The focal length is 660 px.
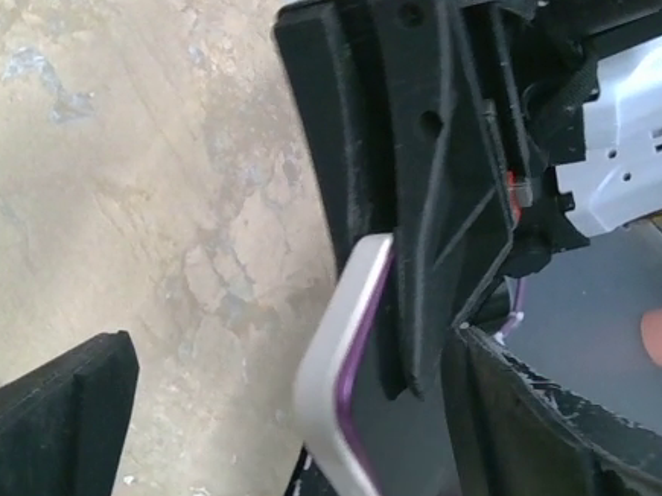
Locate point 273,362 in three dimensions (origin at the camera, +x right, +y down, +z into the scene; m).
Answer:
(-0.039, 0.078, 0.446)

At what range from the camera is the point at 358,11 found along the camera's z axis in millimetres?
203

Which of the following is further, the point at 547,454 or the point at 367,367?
the point at 367,367

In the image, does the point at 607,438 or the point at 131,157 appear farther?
the point at 131,157

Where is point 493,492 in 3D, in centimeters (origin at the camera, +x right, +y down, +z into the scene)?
(2.8, 4.2, 11.2)

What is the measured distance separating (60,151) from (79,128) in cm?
2.2

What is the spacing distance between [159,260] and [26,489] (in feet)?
1.080

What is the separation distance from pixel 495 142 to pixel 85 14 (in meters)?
0.332

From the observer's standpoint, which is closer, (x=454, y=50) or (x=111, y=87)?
(x=454, y=50)

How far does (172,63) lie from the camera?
468mm

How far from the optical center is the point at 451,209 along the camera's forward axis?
0.216 m

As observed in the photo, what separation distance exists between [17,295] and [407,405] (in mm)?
255

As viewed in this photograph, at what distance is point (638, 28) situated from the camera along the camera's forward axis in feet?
0.879

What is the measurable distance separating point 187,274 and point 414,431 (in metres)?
0.261

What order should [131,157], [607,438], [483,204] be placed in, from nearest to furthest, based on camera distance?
[607,438] < [483,204] < [131,157]

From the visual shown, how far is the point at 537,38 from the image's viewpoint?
0.280m

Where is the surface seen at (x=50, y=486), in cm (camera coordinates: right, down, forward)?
(-4.4, 3.7, 10.1)

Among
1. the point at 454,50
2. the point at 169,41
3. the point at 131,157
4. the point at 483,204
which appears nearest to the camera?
the point at 454,50

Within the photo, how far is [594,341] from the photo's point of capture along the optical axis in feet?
2.231

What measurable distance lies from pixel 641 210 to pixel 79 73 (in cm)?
37.1

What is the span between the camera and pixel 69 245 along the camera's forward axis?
0.381 metres

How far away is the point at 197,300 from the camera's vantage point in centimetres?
42.2

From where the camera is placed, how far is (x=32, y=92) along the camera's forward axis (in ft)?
1.296
